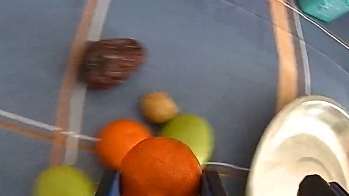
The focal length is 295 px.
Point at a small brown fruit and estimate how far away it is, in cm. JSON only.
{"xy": [158, 106], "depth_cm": 22.0}
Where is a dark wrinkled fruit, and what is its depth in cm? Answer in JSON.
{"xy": [111, 63], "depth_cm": 20.3}
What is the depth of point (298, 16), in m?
0.353
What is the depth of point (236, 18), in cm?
29.6
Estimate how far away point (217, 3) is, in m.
0.294
